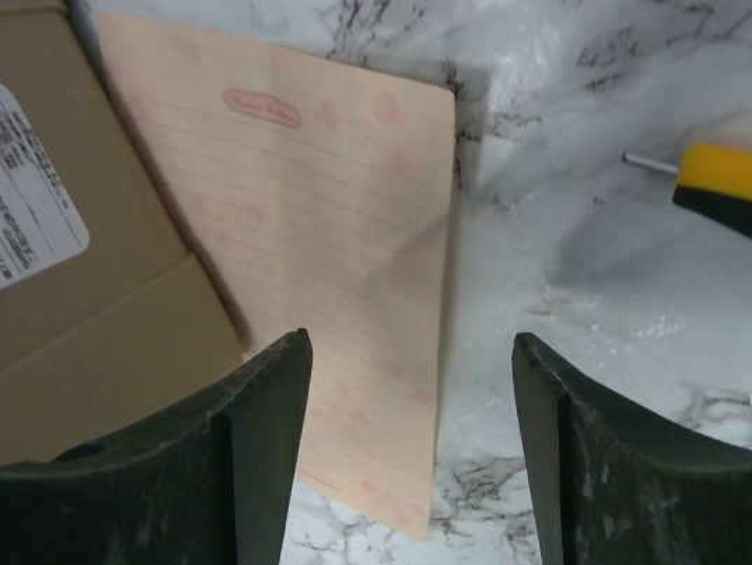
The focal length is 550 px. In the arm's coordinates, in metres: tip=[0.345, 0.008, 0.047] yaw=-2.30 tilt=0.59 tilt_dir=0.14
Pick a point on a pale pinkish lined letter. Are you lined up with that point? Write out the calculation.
Pale pinkish lined letter: pixel (328, 257)
Going straight down, the gripper lands at: (461, 289)
Gap right in the picture ≈ -0.051 m
Gap up in the picture ≈ 0.001 m
Picture right, in the arm's axes = (cos(yaw), sin(yaw)) = (cos(-2.30), sin(-2.30)) = (-0.666, -0.746)
Picture up, in the arm's axes = (-sin(yaw), cos(yaw)) = (0.746, -0.666)
Move = gap right × picture right + gap up × picture up = -0.051 × (-0.666, -0.746) + 0.001 × (0.746, -0.666) = (0.035, 0.037) m
New position = tip + move = (0.345, 0.008) + (0.035, 0.037) = (0.380, 0.045) m
Distance to move = √(0.035² + 0.037²) = 0.051 m
Lined up (within 0.02 m)? 0.051 ≥ 0.02, so no
